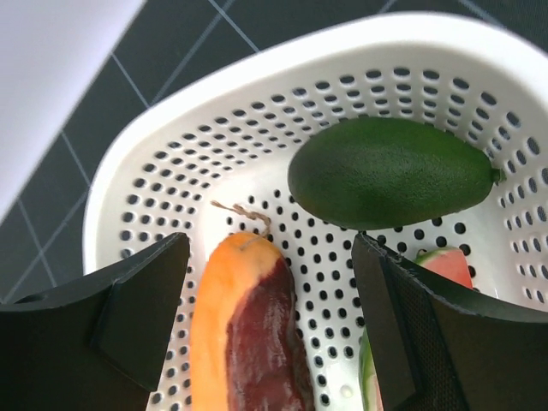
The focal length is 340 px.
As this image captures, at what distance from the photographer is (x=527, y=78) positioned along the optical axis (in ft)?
0.361

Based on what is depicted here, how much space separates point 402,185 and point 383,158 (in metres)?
0.015

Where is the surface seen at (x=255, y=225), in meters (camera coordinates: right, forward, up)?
(-0.014, 0.233, -0.014)

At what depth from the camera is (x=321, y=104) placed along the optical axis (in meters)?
0.164

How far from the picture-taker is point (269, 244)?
22.4cm

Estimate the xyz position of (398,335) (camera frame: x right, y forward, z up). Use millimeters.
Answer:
(37, 101, -39)

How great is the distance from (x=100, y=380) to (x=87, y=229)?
154 mm

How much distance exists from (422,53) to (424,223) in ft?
0.316

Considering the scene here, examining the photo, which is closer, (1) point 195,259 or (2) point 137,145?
(2) point 137,145

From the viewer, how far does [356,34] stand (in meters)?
0.130

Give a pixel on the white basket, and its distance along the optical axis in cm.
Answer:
(257, 77), 14.7 cm

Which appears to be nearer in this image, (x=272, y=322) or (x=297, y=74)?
(x=297, y=74)

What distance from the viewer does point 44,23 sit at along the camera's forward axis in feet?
0.991

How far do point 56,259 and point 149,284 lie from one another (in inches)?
12.56

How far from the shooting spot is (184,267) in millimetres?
145

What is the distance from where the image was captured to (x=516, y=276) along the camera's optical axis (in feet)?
0.531

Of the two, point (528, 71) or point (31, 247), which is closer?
point (528, 71)

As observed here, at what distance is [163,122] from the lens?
171 millimetres
